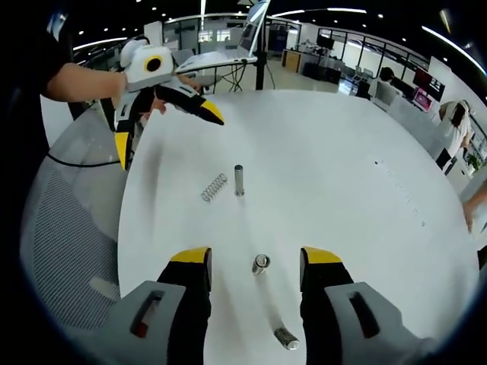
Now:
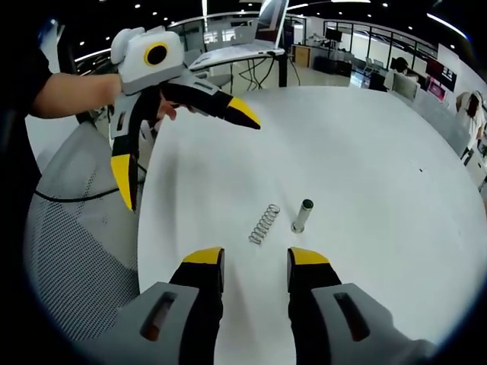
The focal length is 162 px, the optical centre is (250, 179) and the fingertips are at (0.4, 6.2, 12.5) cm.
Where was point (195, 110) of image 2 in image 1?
[178, 108]
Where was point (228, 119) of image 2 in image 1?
[201, 116]
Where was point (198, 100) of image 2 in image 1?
[180, 100]
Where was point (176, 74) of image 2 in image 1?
[166, 80]
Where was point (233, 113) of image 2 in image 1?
[204, 112]
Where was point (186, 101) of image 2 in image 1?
[172, 100]
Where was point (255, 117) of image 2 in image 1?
[221, 116]
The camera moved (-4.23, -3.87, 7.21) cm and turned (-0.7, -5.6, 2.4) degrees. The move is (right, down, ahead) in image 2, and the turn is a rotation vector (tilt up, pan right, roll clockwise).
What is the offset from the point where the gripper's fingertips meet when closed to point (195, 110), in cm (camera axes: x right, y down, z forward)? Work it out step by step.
Same point in image 1: (178, 108)
Lens distortion: too large to triangulate
Depth ~ 17.8 cm
Right of the camera ~ -6.7 cm
Down from the camera ~ -8.5 cm
Offset = (right, down, depth) - fingertips = (-6.7, -8.5, 17.8) - (0.4, 6.2, 12.5) = (-7.1, -14.7, 5.3) cm
Between the fingers? no
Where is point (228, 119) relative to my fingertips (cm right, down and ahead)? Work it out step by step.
Same point in image 1: (201, 116)
Lens distortion: too large to triangulate
Depth ~ 15.9 cm
Right of the camera ~ -2.2 cm
Down from the camera ~ -6.3 cm
Offset = (right, down, depth) - fingertips = (-2.2, -6.3, 15.9) - (0.4, 6.2, 12.5) = (-2.6, -12.5, 3.4) cm
Between the fingers? no
